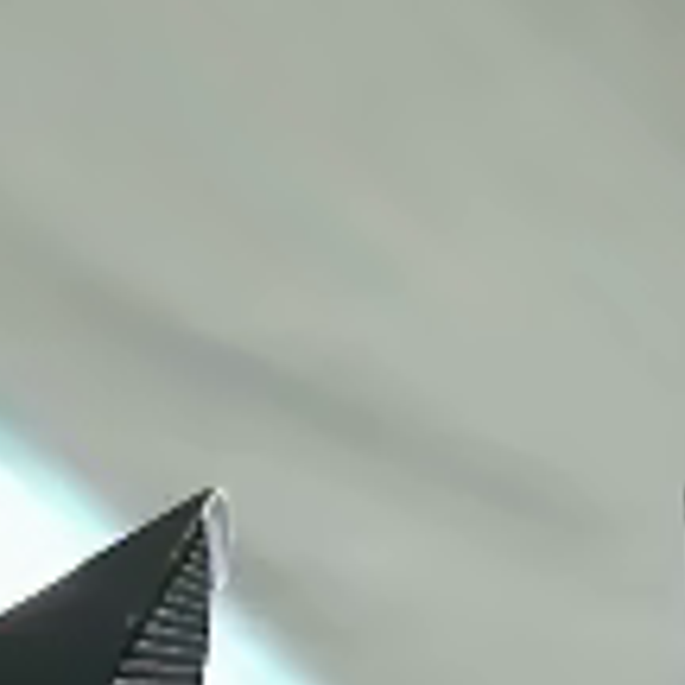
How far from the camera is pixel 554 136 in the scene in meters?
0.352

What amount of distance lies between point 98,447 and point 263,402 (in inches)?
1.72

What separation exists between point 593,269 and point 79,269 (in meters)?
0.126

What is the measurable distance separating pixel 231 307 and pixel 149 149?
0.044m

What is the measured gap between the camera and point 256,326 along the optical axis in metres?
0.360

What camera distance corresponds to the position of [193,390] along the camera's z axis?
36.4 centimetres

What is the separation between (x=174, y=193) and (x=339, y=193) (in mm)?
40

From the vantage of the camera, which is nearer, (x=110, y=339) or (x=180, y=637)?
(x=180, y=637)

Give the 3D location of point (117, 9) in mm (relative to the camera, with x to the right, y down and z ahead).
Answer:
(-54, -80, 347)

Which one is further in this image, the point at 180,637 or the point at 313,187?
the point at 313,187

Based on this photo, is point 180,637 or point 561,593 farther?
point 561,593

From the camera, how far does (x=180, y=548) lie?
0.496 feet

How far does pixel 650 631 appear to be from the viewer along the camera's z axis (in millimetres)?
370

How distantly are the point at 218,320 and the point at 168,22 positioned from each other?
7.3 cm

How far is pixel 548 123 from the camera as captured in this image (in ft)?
1.153

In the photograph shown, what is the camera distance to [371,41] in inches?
13.72

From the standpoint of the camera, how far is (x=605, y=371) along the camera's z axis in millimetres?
360

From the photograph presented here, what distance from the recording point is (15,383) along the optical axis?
367 mm

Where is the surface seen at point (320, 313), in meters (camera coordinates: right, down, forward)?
(-0.005, -0.007, 0.360)

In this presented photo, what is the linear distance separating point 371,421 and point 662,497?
7.6 cm

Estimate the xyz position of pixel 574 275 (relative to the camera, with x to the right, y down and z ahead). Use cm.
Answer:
(5.7, -1.6, 35.7)
